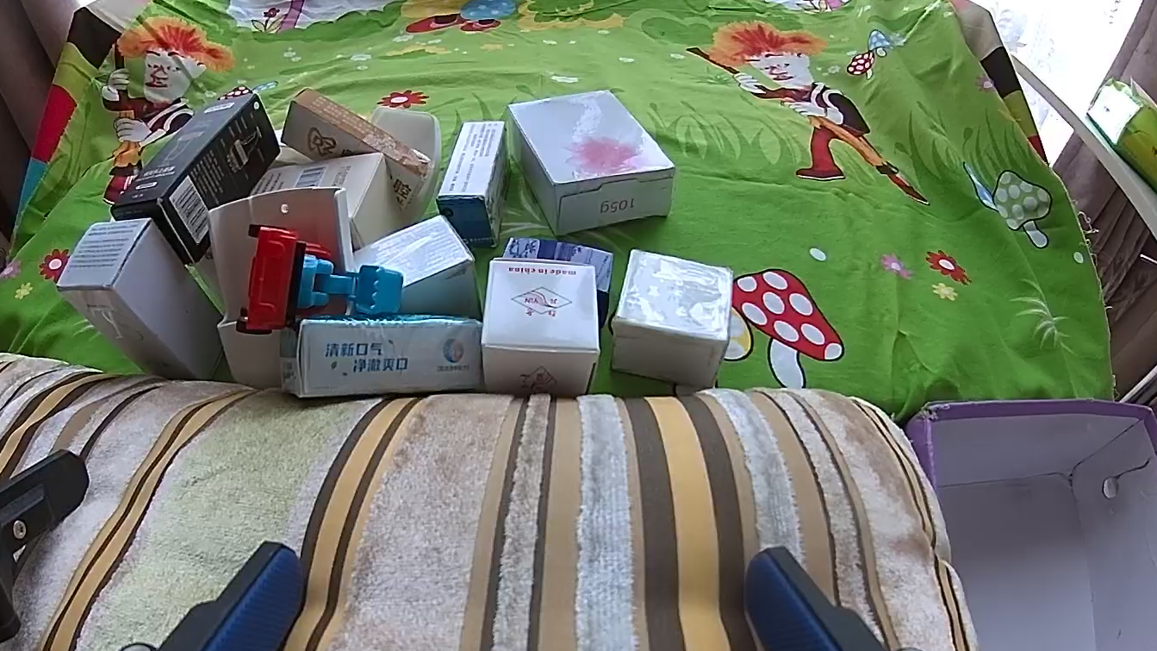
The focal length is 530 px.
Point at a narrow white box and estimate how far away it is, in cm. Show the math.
Location: (538, 306)
Edges: (483, 325), (598, 329)
Span in the image = sqrt((598 - 483)^2 + (329 - 325)^2) = 115 px
Physical span: about 4.0 cm
Depth = focal length * physical span / span in the image = 530 * 4.0 / 115 = 18.4 cm
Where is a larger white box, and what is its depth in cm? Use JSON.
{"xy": [595, 170], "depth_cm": 24.0}
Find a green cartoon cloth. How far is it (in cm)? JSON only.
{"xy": [863, 173], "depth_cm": 30.1}
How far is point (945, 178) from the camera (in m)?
0.280
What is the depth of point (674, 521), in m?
0.114
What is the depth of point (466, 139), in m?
0.261
